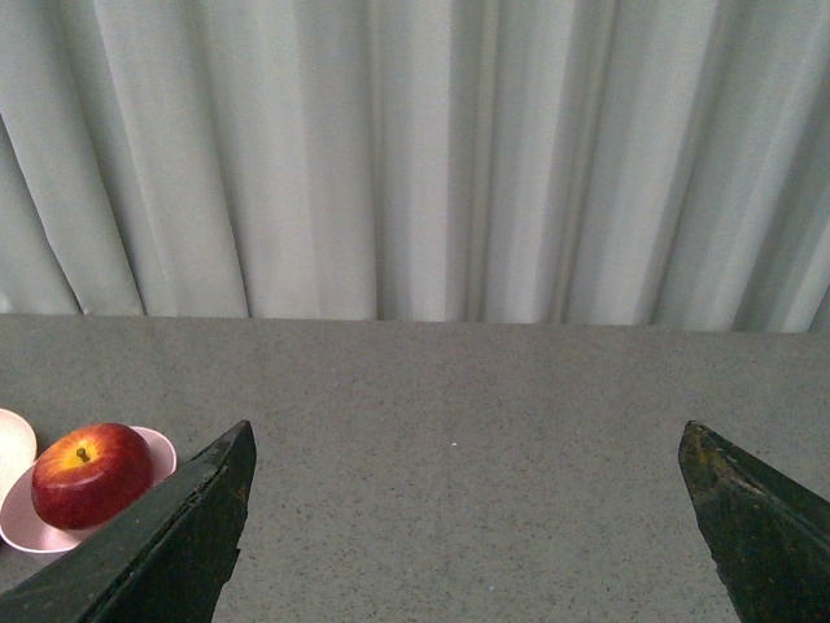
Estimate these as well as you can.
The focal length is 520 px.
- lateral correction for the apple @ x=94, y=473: left
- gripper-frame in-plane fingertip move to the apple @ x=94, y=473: 244 mm to the left, then 216 mm down
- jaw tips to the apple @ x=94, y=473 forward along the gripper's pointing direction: 191 mm
